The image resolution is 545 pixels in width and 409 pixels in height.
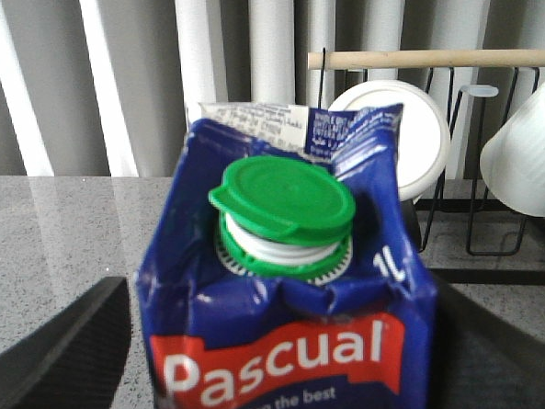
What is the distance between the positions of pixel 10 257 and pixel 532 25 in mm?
577

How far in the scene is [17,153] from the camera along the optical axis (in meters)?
0.631

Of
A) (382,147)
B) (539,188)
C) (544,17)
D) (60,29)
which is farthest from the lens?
(60,29)

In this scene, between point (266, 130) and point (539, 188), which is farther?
point (539, 188)

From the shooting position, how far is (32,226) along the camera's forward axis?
0.478 metres

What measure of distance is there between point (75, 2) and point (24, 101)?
0.437 feet

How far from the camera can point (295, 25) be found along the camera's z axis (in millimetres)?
500

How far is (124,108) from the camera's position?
0.535 metres

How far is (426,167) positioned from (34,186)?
482mm

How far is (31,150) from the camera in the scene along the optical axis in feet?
1.897

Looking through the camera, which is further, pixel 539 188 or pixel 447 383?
pixel 539 188

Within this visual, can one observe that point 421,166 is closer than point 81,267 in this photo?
Yes

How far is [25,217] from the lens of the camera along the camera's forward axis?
49.7 cm

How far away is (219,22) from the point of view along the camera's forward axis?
1.651 ft

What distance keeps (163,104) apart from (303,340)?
513 millimetres

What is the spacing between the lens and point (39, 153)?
57.6cm

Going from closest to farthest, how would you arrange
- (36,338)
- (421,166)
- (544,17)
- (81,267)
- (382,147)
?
(36,338)
(382,147)
(421,166)
(81,267)
(544,17)

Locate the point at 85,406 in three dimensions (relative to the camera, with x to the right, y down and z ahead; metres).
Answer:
(-0.035, 0.038, 0.087)

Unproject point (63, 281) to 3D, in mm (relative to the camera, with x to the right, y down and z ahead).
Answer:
(-179, 66, 394)

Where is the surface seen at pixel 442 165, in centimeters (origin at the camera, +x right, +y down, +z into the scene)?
(11.0, -2.5, 29.5)

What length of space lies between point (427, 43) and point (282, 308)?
0.482 meters

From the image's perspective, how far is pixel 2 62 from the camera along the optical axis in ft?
1.731
